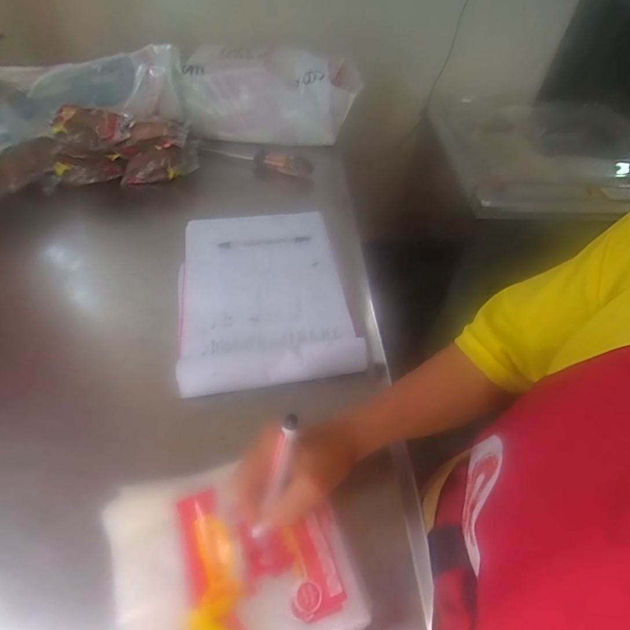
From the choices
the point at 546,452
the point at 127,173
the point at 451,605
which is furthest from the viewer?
the point at 127,173

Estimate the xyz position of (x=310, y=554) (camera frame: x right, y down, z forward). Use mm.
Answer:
(-4, 199, 334)

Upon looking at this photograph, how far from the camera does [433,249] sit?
1.56 meters

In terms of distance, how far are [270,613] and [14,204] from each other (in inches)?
29.38

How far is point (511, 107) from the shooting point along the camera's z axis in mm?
1182

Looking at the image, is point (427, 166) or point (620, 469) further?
point (427, 166)

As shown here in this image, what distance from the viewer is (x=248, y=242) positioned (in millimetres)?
614

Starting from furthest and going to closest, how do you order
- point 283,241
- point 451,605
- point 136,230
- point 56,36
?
point 56,36
point 136,230
point 283,241
point 451,605

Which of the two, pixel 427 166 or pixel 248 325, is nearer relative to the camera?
pixel 248 325

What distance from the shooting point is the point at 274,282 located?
564 millimetres

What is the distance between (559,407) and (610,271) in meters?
0.10

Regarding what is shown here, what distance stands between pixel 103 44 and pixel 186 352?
3.995 feet

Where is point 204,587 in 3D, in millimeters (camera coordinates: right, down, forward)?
(-85, 211, 312)

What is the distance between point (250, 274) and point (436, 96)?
90.7cm

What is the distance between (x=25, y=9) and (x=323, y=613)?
1.54 metres

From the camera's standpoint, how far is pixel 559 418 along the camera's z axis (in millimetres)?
233

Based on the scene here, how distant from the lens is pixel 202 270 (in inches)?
22.65

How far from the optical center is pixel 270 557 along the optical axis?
1.085 ft

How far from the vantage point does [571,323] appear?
29.7 centimetres

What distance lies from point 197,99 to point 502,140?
3.165 ft

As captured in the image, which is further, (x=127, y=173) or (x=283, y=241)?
(x=127, y=173)

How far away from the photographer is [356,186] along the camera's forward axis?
1.34 meters

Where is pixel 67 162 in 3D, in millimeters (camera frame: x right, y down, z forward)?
(-433, -267, 704)
